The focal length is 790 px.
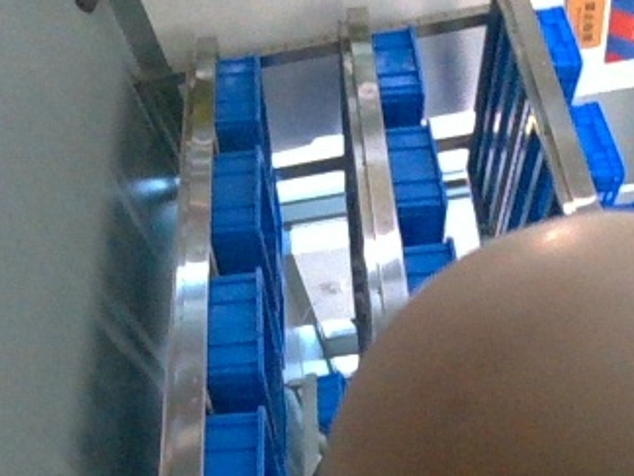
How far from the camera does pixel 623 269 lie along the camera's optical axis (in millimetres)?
73

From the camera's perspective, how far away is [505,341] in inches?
2.76

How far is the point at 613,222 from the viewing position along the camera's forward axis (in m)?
0.078

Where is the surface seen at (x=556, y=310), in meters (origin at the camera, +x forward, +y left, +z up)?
(0.071, -0.022, -0.007)

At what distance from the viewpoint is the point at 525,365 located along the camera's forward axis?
0.068 metres

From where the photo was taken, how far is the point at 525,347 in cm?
6.9

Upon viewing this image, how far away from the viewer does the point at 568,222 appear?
3.25 inches

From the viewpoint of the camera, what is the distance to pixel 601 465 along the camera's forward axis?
6.2 cm

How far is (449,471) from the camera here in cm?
6.6

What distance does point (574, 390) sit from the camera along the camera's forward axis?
0.065 meters

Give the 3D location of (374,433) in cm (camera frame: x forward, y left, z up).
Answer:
(7.3, -0.5, -1.8)
